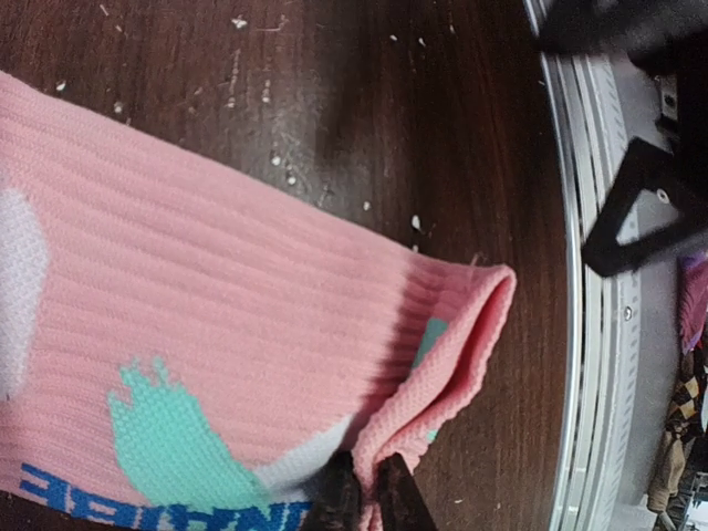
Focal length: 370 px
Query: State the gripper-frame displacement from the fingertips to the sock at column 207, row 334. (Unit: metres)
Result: You'd move 0.032 m to the left, 0.048 m up and 0.006 m back.
